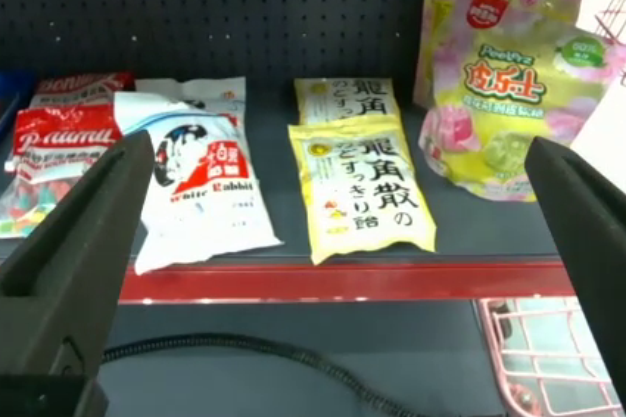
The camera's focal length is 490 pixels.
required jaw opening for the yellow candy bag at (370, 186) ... 117mm
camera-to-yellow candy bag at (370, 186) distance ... 485mm
